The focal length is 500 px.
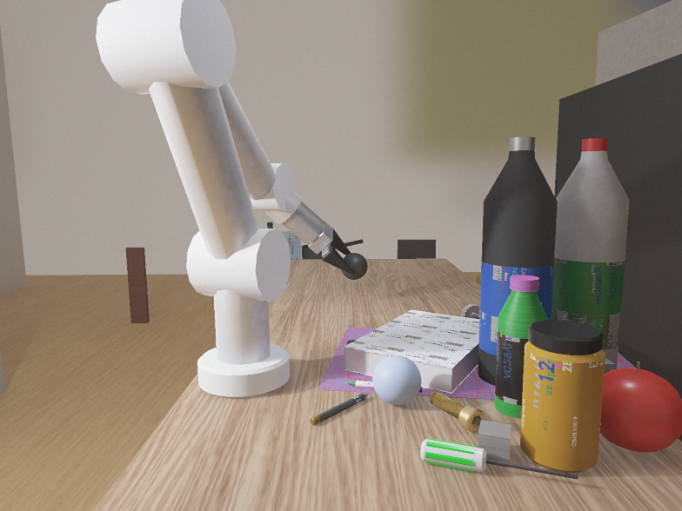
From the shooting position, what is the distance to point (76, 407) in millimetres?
2162

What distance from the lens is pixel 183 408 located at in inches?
23.04

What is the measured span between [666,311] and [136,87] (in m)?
1.11

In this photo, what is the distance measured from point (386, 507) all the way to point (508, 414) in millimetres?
215

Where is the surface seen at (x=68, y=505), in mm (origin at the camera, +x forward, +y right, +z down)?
(1505, -820, 752)

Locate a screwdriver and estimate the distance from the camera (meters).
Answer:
(468, 458), 0.447 meters

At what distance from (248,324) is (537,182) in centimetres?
39.1

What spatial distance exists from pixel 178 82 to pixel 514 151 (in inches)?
15.56

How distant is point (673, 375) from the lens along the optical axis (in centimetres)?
105.6

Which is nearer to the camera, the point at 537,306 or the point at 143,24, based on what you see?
the point at 143,24

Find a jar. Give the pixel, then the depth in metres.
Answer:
[562, 395], 0.435 metres

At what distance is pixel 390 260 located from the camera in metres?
1.64

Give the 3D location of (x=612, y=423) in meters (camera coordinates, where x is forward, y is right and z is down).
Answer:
(0.469, 0.254, 0.157)

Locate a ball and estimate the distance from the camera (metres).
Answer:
(356, 265), 1.021 metres

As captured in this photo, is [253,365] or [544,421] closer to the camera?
[544,421]

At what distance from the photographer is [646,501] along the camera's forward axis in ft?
1.35

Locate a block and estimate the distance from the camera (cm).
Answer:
(495, 441), 46.0 cm

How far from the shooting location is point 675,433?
45.5cm

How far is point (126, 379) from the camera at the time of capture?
8.078 ft

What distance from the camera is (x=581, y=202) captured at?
2.076 feet

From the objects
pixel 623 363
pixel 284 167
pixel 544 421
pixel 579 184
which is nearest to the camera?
pixel 544 421
